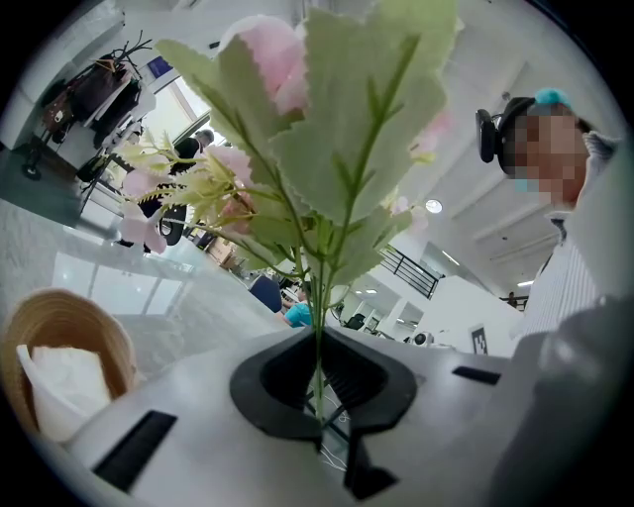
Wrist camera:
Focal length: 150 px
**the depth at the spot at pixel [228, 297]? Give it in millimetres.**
About 679mm from the camera.

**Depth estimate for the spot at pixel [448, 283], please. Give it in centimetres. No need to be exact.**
Roughly 381cm from the viewpoint.

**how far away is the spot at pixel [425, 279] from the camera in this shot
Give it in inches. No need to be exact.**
Its depth is about 190in.

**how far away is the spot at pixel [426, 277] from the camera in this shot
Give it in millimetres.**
4866mm.

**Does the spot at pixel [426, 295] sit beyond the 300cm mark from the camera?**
yep

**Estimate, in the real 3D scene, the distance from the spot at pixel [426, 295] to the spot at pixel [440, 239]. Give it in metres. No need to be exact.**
That's roughly 2.38m.

